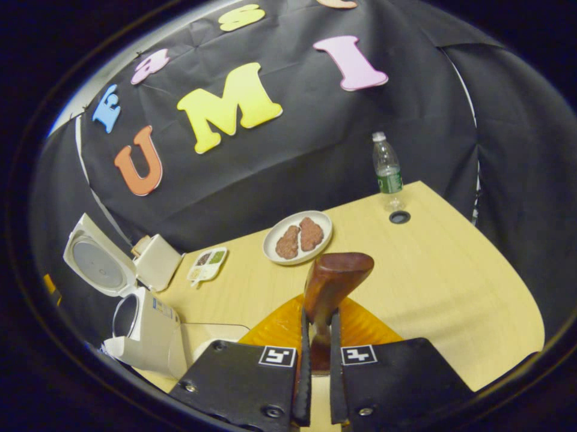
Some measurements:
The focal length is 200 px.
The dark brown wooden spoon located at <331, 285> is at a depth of 3 inches.
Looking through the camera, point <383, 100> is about 18 inches away.
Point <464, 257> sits 9 inches from the camera.
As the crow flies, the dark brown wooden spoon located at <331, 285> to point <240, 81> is 29 inches.
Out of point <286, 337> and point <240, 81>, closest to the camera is point <286, 337>.
